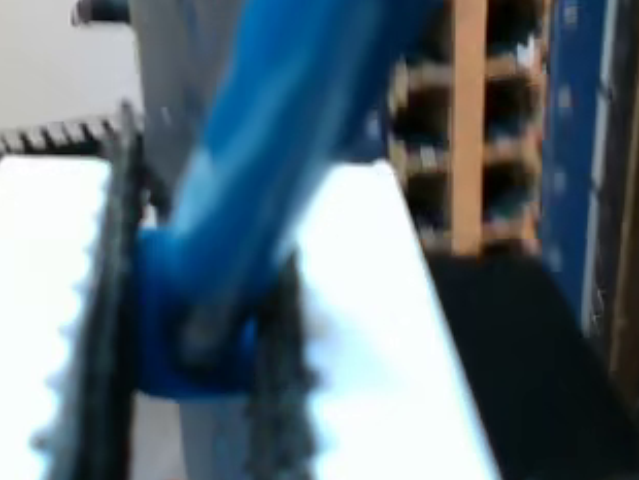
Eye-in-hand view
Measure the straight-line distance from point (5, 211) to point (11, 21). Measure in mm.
2510
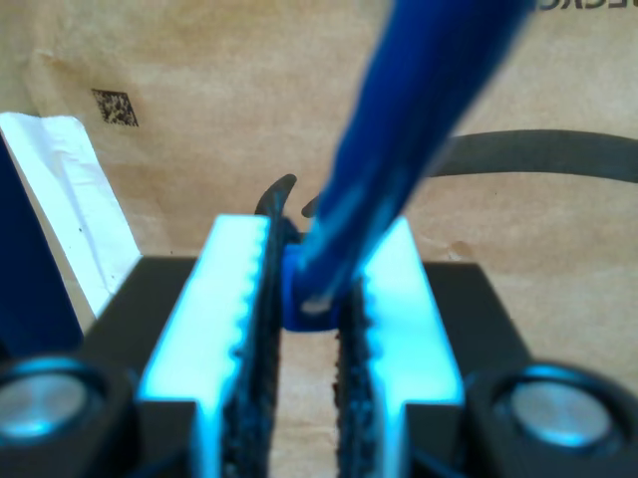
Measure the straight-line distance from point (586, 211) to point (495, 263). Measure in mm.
56
